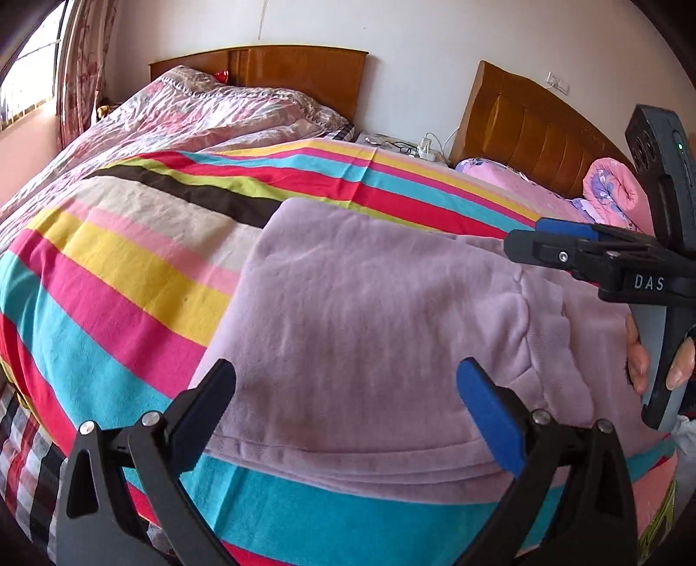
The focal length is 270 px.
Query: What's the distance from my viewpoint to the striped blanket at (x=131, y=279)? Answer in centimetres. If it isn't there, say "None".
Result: 16.3
